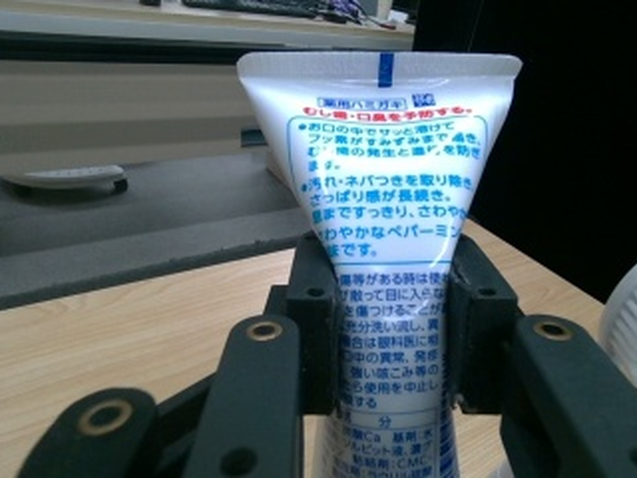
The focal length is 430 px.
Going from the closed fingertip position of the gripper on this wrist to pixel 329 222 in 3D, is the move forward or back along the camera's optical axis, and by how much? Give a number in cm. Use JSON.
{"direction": "back", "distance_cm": 2.6}

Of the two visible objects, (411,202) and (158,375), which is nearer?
(411,202)

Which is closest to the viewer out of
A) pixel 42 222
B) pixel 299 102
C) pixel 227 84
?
pixel 299 102

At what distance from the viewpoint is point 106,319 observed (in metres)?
0.374

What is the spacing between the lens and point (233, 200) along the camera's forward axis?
177.9 centimetres

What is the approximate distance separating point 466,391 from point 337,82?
67 mm

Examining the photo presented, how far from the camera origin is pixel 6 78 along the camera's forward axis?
1.042 m

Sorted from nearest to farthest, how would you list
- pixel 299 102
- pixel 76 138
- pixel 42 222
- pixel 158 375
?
1. pixel 299 102
2. pixel 158 375
3. pixel 76 138
4. pixel 42 222

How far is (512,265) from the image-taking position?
0.515 metres

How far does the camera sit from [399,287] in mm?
85

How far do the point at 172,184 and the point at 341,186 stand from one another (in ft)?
6.132

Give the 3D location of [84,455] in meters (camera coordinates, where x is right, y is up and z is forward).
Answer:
(-0.028, -0.026, 0.052)

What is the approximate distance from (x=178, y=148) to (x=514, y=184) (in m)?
0.961

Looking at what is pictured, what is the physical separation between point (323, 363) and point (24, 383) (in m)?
0.324

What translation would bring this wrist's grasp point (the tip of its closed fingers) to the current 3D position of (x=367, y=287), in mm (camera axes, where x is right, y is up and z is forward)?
(-5, -2, -28)

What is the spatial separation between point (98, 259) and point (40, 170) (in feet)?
1.017

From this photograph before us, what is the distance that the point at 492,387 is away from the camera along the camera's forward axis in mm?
79

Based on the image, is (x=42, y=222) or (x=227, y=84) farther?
(x=42, y=222)

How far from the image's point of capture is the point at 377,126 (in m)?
0.089

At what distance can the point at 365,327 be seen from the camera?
85 mm

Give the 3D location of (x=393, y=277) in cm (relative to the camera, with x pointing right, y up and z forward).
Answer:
(1.5, -0.8, 8.5)

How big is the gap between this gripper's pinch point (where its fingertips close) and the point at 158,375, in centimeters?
27.2

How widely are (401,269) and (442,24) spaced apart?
3.657 ft

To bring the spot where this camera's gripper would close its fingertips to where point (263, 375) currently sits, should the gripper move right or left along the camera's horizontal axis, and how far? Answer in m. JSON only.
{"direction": "left", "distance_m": 0.022}

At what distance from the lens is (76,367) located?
0.329m

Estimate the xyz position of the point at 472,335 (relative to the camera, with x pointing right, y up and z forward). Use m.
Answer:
(0.028, -0.018, 0.077)

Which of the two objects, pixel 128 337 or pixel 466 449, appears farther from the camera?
pixel 128 337
